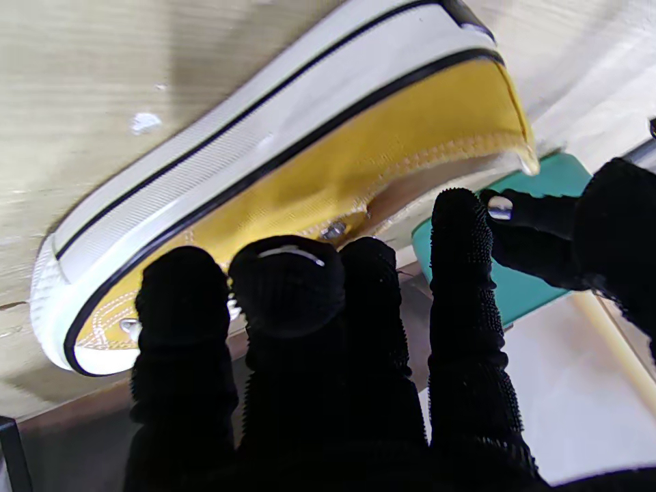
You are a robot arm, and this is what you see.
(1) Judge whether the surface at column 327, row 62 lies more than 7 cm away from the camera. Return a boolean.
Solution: true
